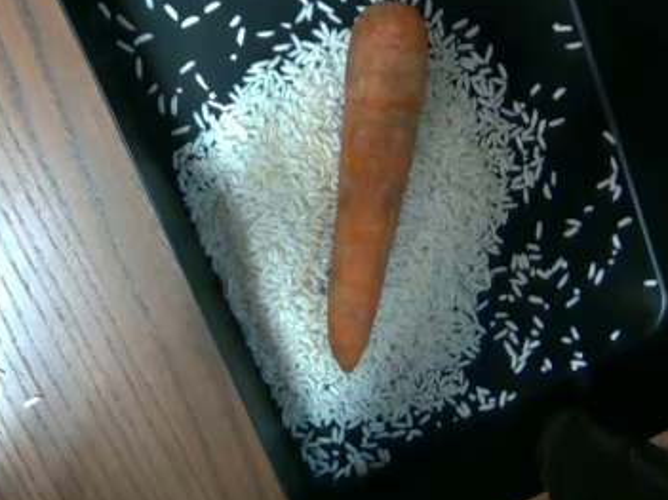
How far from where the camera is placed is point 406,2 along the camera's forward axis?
22.8 cm

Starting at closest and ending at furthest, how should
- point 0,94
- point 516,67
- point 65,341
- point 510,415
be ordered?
point 0,94 → point 65,341 → point 516,67 → point 510,415

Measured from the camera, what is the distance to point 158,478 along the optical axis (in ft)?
0.777

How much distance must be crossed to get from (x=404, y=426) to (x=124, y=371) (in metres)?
0.113

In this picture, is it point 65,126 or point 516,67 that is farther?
point 516,67

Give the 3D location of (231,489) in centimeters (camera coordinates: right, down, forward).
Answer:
(-4.1, 9.5, 24.5)

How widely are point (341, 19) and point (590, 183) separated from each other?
11.9 centimetres

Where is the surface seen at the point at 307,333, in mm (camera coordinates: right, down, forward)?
(-11, 32, 237)

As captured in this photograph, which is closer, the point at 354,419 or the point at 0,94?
the point at 0,94

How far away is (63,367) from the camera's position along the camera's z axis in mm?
220

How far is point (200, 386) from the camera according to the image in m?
0.235

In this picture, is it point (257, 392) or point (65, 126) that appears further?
point (257, 392)

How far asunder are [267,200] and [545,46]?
12.2 cm

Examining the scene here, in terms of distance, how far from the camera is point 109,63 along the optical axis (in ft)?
0.668

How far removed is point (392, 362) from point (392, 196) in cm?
6.9

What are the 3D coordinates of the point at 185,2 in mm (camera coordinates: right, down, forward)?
(-52, -86, 208)

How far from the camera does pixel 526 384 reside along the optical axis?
0.877 feet

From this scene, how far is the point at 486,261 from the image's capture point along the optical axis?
25.3 centimetres

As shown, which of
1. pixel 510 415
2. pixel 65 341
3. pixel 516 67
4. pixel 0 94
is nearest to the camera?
pixel 0 94

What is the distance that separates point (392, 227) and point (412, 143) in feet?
0.098

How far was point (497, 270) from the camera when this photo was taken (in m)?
0.255

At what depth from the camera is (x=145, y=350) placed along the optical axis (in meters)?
0.227

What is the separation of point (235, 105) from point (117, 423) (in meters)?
0.127
